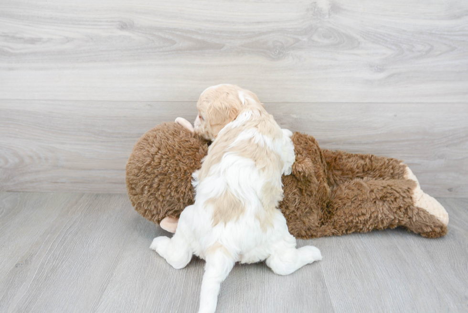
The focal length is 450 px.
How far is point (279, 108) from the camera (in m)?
0.857
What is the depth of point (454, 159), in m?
0.900
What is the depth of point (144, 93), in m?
0.855
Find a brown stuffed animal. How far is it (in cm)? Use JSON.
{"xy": [305, 189], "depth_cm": 76.8}
